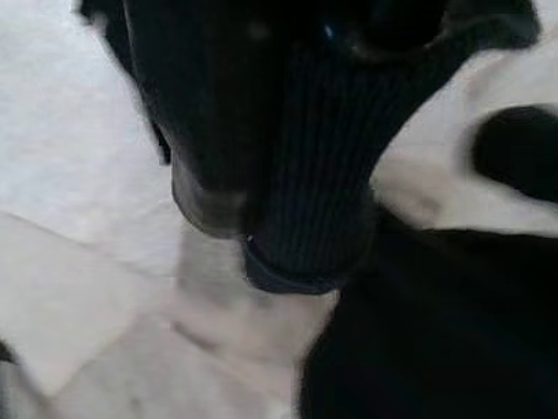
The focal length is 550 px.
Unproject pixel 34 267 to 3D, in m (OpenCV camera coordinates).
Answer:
(-0.293, 0.069, 0.642)

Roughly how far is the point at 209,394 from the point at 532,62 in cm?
55.2

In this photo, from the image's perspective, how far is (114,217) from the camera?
64.0cm

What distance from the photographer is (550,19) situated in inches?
25.45

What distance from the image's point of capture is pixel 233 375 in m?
0.690

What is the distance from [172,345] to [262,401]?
142 mm

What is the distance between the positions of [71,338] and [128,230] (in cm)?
15.9

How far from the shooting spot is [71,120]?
62.0 centimetres

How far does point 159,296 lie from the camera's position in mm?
660

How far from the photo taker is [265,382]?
69.6cm

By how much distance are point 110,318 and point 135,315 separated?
31 mm

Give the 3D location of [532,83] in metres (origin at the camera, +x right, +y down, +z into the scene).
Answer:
(0.287, -0.142, 0.659)

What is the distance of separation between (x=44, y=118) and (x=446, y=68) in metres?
0.600

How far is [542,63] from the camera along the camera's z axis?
2.150ft

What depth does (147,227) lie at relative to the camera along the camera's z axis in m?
0.645

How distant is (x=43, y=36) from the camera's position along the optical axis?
60.5 centimetres

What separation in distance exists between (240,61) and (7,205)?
0.620 m

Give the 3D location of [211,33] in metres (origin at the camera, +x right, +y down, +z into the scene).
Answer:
(-0.010, -0.026, 0.086)
